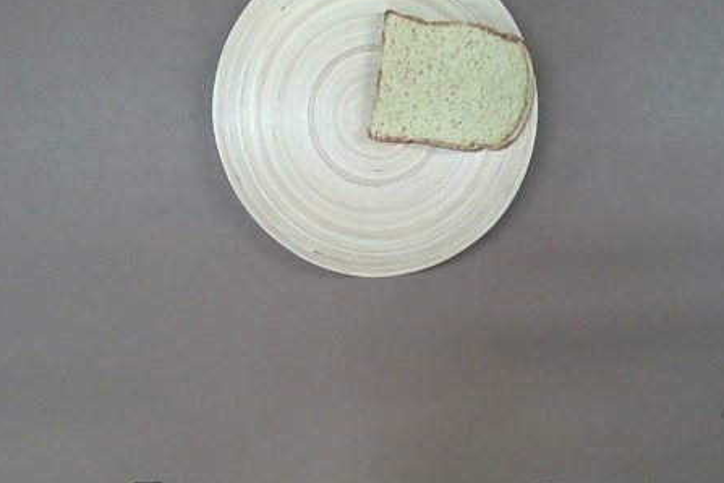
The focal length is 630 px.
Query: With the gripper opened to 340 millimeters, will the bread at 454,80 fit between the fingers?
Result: Yes
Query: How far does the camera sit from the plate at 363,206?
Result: 618 millimeters from the camera.
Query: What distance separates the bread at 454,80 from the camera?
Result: Close to 571 millimeters.
